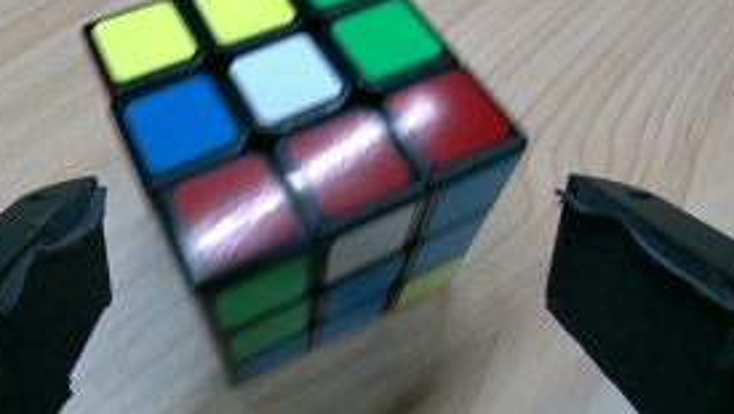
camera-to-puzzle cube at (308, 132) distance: 9.1 cm
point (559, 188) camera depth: 15.8 cm
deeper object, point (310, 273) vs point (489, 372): Point (489, 372)
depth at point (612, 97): 17.7 cm
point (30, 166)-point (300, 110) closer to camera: Point (300, 110)
